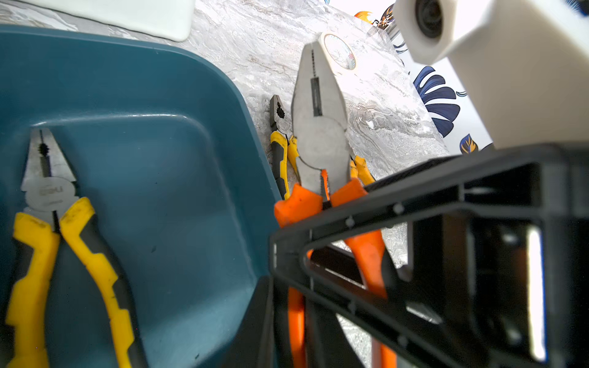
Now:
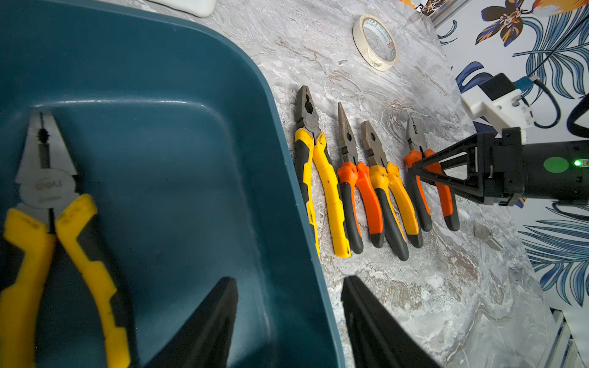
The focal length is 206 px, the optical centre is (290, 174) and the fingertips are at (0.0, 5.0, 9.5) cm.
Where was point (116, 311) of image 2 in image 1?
[119, 295]
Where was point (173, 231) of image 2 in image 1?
[164, 226]
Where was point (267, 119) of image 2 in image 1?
[242, 125]
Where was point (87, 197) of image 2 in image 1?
[86, 199]
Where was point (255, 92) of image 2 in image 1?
[230, 102]
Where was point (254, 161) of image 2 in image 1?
[233, 163]
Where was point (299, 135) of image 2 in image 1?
[273, 137]
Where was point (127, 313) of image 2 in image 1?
[128, 296]
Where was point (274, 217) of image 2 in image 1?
[254, 206]
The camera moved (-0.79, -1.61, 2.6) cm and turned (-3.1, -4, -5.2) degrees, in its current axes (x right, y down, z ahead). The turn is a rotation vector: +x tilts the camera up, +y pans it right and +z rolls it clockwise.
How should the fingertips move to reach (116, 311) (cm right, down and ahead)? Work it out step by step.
In image 1: (119, 295)
Lens distortion: small
Without the rotation = (119, 295) rotated by (3.1, 4, 5.2) degrees = (137, 261)
Disparity in y = 261 - 311 = -50 px
Pixels from centre = 261 - 174 = 87 px
Depth = (focal length * move down - pixels from centre * move ahead) / disparity = (206 * (-1.61) - 87 * 2.6) / (-50) = (-331.66 - 226.2) / (-50) = -557.86 / (-50) = 11.2 cm
Right of the camera ≈ -9.5 cm
Down from the camera ≈ 7.0 cm
From the fingertips = (right, down, depth) - fingertips = (-9.5, 7.0, 11.2) - (0.0, 5.0, 9.5) = (-9.5, 2.0, 1.7) cm
Would the fingertips close on that exact spot? no
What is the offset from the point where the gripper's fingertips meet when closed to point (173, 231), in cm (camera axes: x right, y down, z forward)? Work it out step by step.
In image 1: (164, 226)
Lens distortion: small
Without the rotation = (164, 226) rotated by (3.1, 4, 5.2) degrees = (181, 202)
Disparity in y = 202 - 231 = -29 px
Pixels from centre = 202 - 174 = 28 px
Depth = (focal length * move down - pixels from centre * move ahead) / disparity = (206 * (-1.61) - 28 * 2.6) / (-29) = (-331.66 - 72.8) / (-29) = -404.46 / (-29) = 13.9 cm
Right of the camera ≈ -7.9 cm
Down from the camera ≈ 3.7 cm
From the fingertips = (right, down, depth) - fingertips = (-7.9, 3.7, 13.9) - (0.0, 5.0, 9.5) = (-7.9, -1.3, 4.4) cm
Would the fingertips close on that exact spot? no
